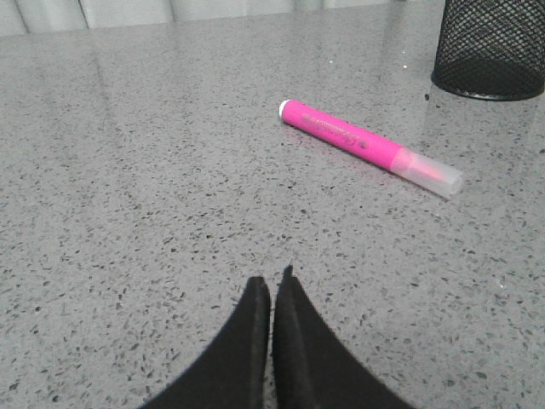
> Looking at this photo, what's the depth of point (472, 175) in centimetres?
23.3
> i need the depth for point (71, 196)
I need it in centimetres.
23.7
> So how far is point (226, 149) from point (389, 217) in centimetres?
11.6
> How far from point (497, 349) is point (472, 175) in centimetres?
11.1
